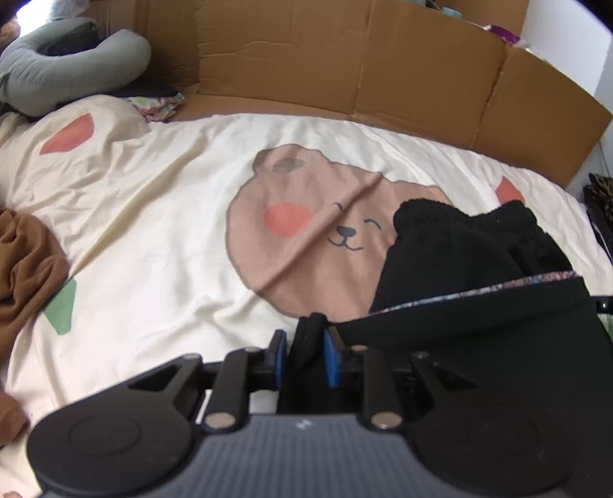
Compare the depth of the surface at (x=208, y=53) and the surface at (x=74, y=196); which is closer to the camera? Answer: surface at (x=74, y=196)
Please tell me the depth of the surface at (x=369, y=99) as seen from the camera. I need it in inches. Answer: 15.4
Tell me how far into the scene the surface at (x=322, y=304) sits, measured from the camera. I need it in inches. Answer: 7.1
